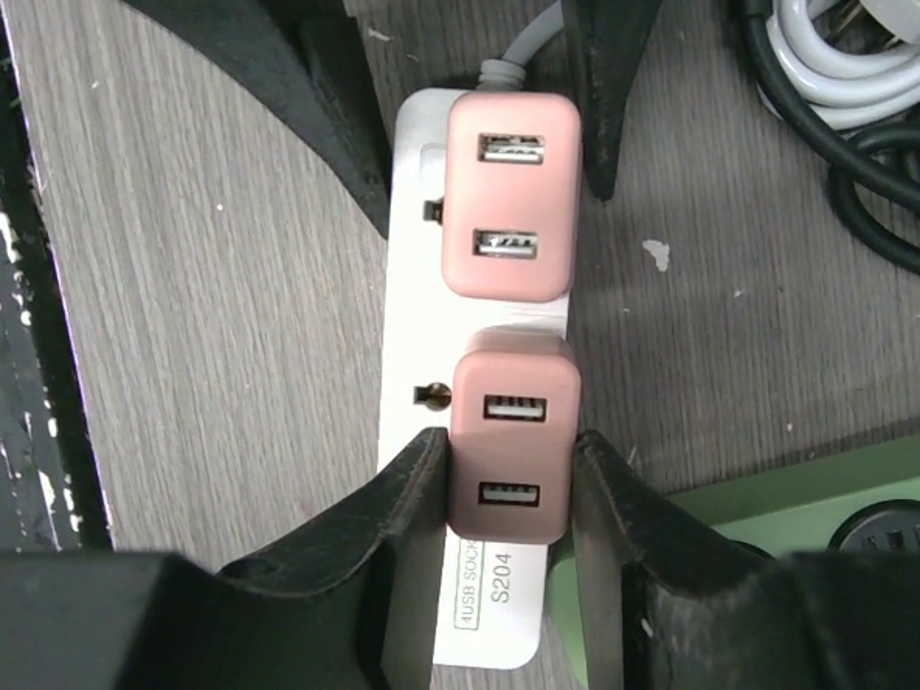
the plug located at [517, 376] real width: 1.0 inches
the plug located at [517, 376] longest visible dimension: 1.7 inches
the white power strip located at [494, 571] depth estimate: 6.8 inches
